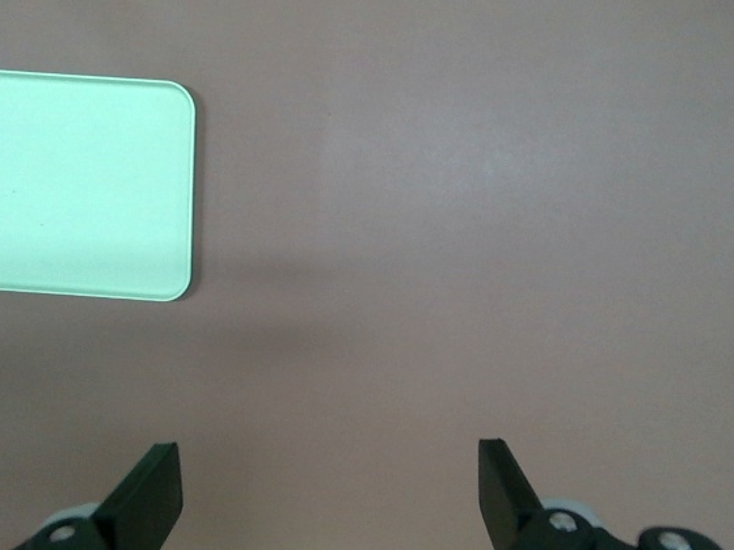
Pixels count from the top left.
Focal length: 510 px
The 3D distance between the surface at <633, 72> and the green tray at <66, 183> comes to 696 mm.
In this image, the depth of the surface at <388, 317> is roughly 638 mm.
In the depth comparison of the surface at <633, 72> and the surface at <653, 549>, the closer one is the surface at <653, 549>.
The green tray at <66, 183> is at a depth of 613 mm.
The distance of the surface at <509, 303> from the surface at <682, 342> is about 226 mm.
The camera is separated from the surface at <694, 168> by 605 mm.
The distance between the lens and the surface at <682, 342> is 638 mm.
